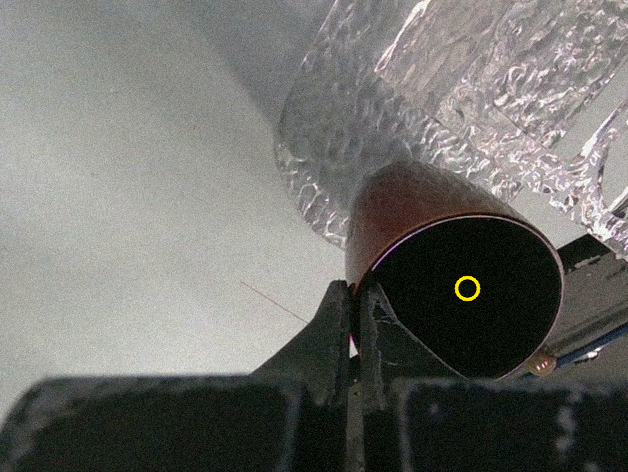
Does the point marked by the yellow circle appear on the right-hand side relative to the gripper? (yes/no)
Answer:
Yes
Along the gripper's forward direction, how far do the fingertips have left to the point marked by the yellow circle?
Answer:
The fingertips would come level with the point marked by the yellow circle after a forward move of 16 millimeters.
